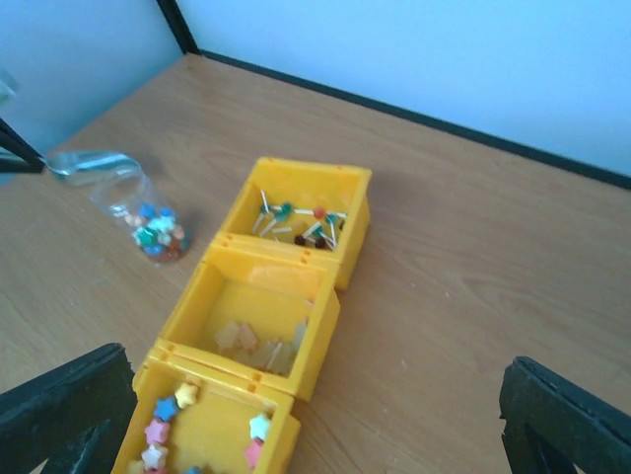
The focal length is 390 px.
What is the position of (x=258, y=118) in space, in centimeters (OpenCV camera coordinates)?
(-9.6, -19.9, 64.9)

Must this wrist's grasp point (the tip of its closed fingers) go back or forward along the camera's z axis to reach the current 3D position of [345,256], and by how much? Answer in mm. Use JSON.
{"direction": "forward", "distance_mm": 269}

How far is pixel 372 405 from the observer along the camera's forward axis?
13.85 inches

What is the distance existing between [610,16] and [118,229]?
2.068 feet

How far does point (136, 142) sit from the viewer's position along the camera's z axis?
0.685 meters

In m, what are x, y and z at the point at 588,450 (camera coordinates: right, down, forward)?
(0.045, 0.035, 0.063)

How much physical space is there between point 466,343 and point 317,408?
6.04 inches

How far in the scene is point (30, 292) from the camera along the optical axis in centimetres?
52.3

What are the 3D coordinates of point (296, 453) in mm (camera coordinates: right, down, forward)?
(-18, 193, 341)

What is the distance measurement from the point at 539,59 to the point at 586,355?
1.037ft

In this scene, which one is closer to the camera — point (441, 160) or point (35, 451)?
point (35, 451)

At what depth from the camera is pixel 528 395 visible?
3.13 inches

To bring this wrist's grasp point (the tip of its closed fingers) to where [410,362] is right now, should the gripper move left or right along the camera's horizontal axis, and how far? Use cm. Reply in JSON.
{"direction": "right", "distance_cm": 8.9}

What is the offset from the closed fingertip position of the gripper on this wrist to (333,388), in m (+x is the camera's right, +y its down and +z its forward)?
(0.016, 0.111, 0.272)

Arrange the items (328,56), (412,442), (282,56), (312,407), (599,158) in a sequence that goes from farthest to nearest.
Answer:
(282,56) > (328,56) > (599,158) > (312,407) > (412,442)

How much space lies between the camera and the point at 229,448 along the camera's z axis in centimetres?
35.2

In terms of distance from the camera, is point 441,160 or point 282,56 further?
point 282,56

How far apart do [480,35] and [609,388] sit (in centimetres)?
39.0

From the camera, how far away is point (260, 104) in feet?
2.202

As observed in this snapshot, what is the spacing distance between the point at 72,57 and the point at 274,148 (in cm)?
47.7

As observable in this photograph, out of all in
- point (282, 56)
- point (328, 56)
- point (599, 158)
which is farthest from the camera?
point (282, 56)

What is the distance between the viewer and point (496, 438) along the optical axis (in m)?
0.316

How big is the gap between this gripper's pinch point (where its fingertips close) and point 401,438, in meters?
0.284

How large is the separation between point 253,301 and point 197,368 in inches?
4.89

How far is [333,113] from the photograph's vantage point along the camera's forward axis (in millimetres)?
613

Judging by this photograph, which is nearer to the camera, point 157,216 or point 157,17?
point 157,216

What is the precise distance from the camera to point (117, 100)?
32.59 inches
